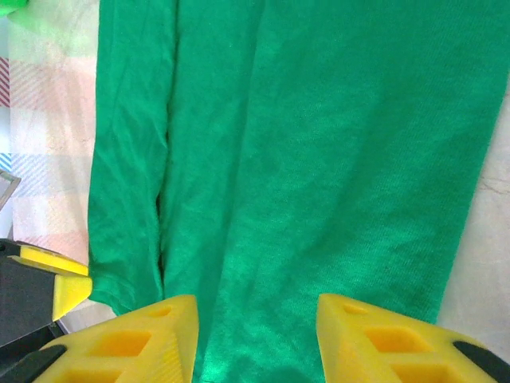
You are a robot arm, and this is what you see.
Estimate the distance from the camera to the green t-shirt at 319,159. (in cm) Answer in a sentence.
As far as I can tell, the green t-shirt at 319,159 is 12.1 cm from the camera.
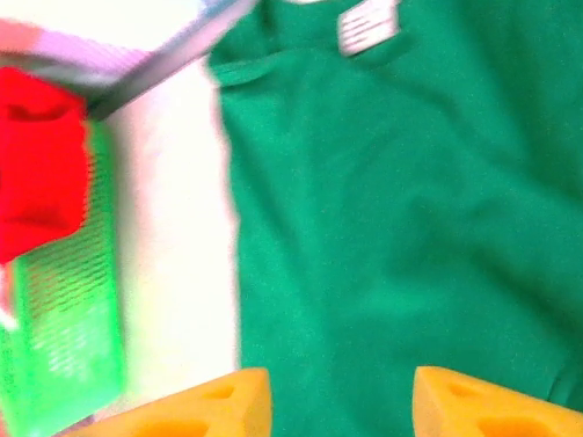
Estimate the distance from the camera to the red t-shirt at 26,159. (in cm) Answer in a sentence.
As far as I can tell, the red t-shirt at 26,159 is 37.8 cm from the camera.
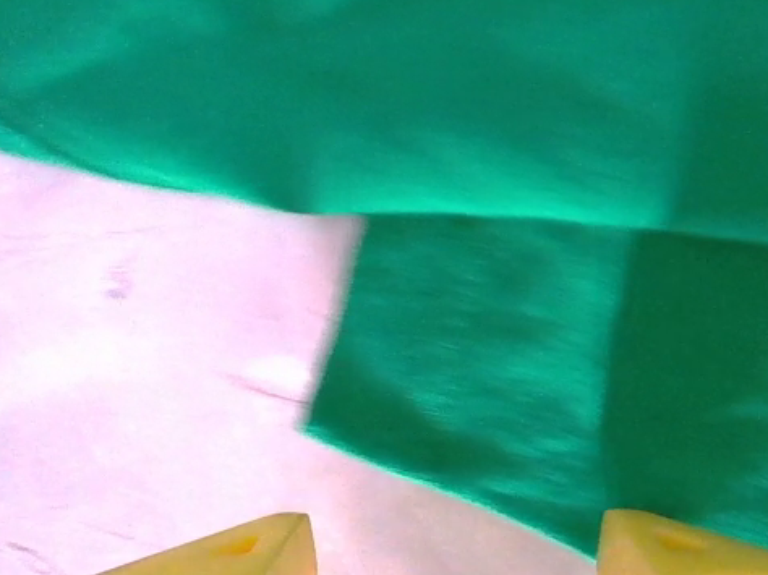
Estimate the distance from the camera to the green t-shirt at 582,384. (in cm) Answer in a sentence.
As far as I can tell, the green t-shirt at 582,384 is 9.4 cm from the camera.
